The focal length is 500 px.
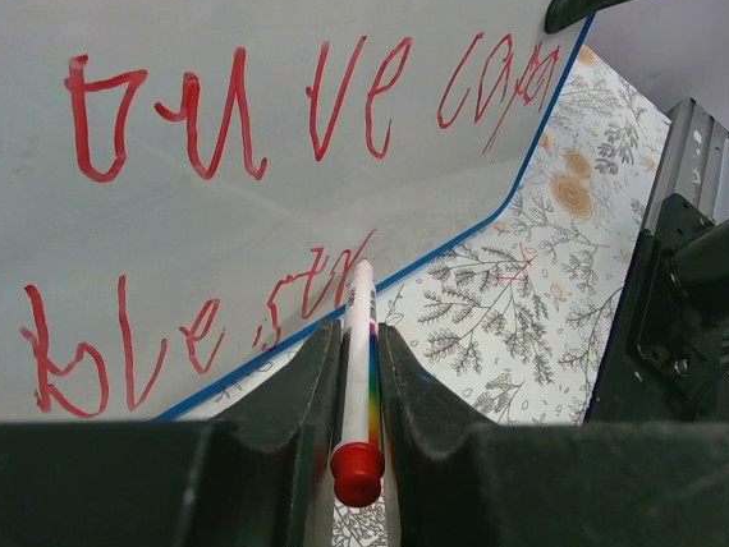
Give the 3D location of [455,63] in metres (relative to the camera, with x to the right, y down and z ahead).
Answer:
(0.033, -0.076, 0.181)

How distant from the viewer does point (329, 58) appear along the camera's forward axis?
136mm

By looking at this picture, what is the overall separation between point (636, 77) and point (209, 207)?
1.948 feet

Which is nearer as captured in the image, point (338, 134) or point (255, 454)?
point (255, 454)

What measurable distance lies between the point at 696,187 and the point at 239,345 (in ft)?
1.55

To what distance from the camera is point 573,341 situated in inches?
11.97

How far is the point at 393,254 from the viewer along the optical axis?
0.24 metres

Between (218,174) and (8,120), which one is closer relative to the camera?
(8,120)

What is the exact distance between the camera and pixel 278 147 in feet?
0.47

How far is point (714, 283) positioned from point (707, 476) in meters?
0.38

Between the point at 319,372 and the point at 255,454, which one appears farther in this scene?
the point at 319,372

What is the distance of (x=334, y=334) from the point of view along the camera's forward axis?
0.13 m

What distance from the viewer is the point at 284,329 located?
0.21m

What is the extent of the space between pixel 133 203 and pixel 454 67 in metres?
0.12

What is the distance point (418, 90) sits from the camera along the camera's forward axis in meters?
0.17

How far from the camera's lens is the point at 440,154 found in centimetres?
21.5

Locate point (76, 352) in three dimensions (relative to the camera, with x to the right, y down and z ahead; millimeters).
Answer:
(-79, 21, 135)

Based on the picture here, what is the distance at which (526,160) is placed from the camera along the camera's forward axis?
29.4 cm

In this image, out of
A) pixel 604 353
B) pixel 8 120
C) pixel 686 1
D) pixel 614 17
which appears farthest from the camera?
pixel 614 17

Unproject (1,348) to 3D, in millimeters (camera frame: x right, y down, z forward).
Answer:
(-87, 18, 118)

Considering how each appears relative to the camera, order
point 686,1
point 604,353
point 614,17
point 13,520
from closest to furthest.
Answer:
point 13,520, point 604,353, point 686,1, point 614,17

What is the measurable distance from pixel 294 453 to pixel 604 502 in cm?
2.9

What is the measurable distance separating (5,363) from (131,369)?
0.127 ft
